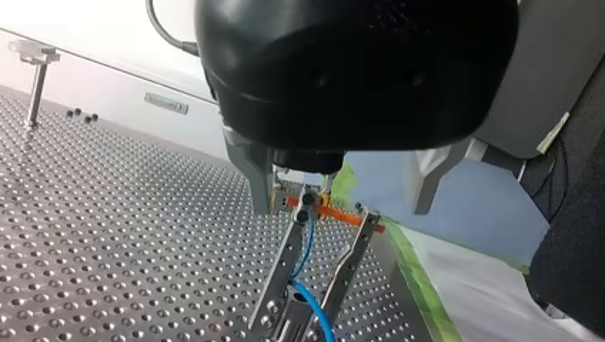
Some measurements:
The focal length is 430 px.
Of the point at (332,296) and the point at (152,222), the point at (152,222) is lower.
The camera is 21cm above the table.
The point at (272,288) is 13cm above the table.
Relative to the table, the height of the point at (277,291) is 13cm.
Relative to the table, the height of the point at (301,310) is 12cm.
